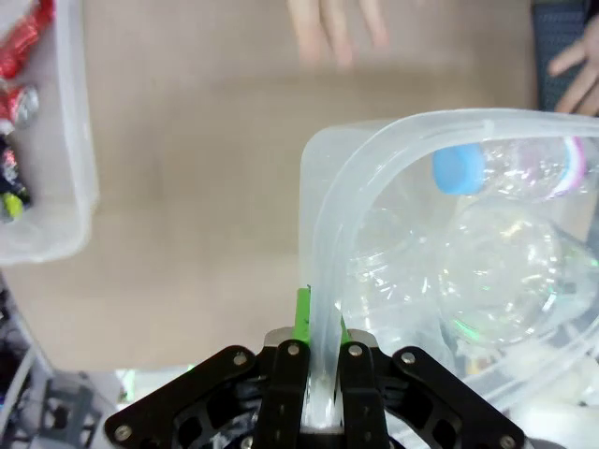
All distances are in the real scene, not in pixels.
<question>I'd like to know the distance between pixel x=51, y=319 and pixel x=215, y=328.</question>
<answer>~0.285 m</answer>
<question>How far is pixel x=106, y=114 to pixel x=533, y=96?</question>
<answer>Looks like 0.631 m.</answer>
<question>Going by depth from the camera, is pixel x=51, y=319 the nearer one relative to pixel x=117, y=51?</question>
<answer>no</answer>
